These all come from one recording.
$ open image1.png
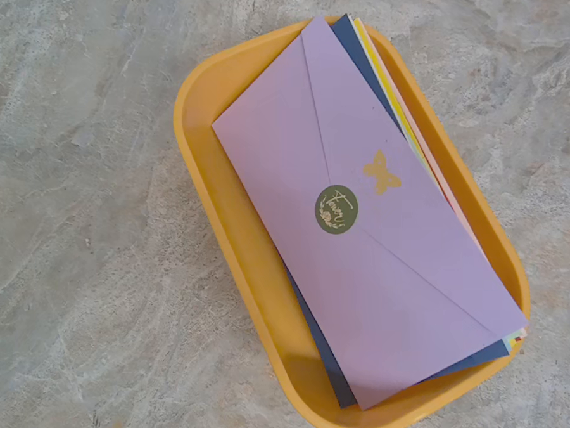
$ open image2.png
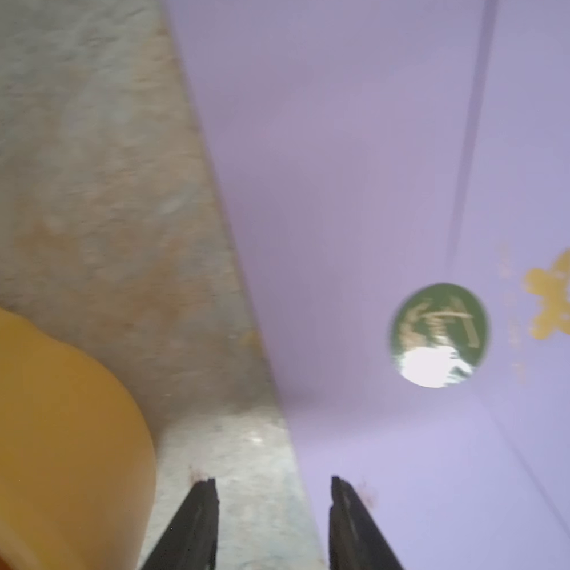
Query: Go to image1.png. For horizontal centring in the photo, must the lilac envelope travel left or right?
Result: left
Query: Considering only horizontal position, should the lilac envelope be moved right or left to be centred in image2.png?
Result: left
